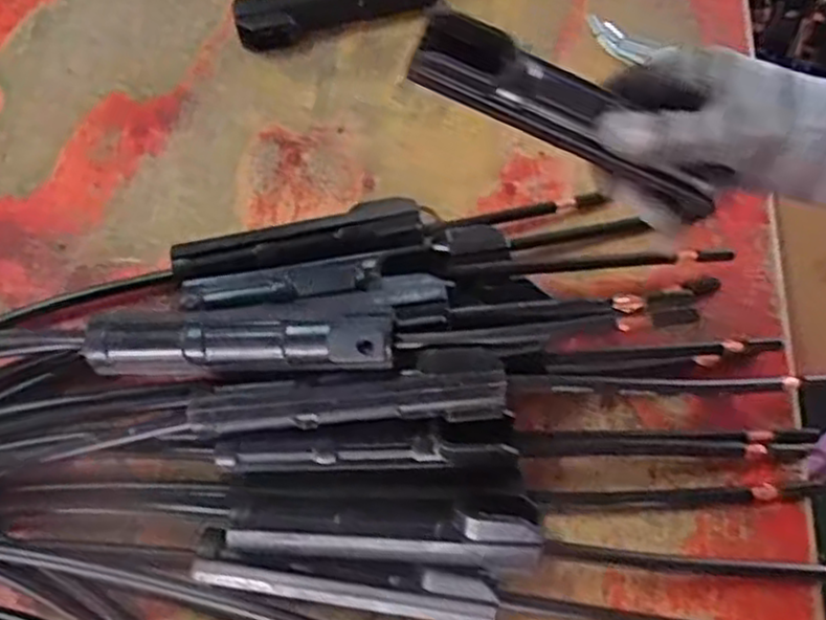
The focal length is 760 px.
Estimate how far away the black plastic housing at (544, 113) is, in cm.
34.5
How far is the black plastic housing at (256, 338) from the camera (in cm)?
38.2
